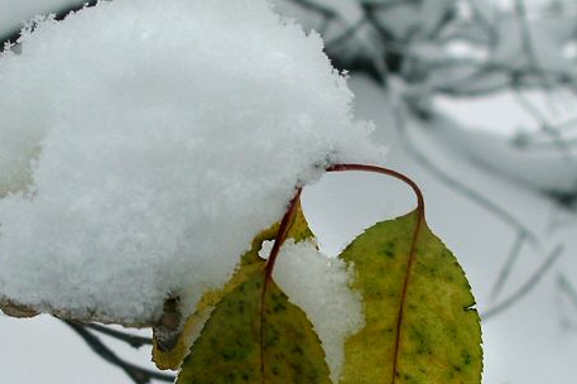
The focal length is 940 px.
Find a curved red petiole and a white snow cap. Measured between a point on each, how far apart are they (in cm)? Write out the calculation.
Curved red petiole: at (381, 172), depth ≈ 17.8 cm
White snow cap: at (154, 149), depth ≈ 18.3 cm
Offset in the image plane ≈ 4.4 cm
Depth offset = 18.3 - 17.8 = 0.5 cm
Distance = √(offset in the image plane² + depth offset²) = √(4.4² + 0.5²) = 4.4 cm
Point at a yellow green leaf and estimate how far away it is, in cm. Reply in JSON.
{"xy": [404, 382], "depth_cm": 18.6}
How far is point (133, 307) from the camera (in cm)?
17.1
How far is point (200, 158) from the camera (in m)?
0.184
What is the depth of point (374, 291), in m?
0.187
